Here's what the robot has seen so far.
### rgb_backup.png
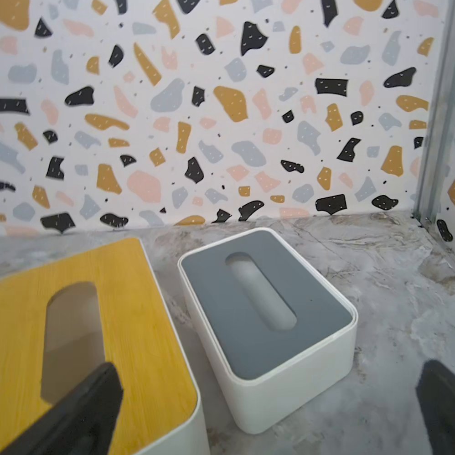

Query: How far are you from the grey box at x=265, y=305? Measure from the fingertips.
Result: 202 mm, roughly.
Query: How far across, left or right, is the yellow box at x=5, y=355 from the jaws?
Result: 179 mm to the left, approximately.
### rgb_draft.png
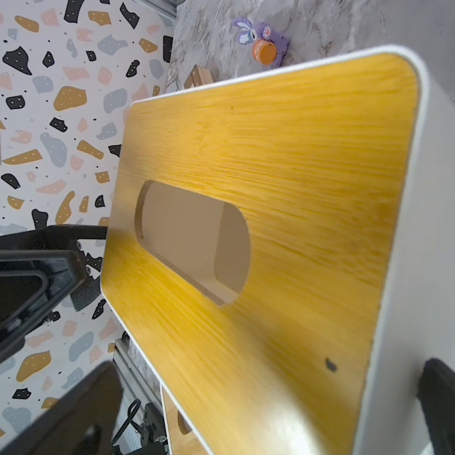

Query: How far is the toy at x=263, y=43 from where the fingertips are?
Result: Distance is 355 mm.
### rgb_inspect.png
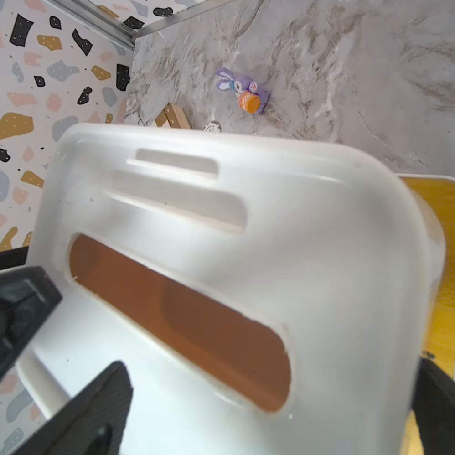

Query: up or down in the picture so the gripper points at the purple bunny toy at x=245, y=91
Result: Head up to aim at the purple bunny toy at x=245, y=91.
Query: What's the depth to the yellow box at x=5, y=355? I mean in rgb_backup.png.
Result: 205 mm or so.
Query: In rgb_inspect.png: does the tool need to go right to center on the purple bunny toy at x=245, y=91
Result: no
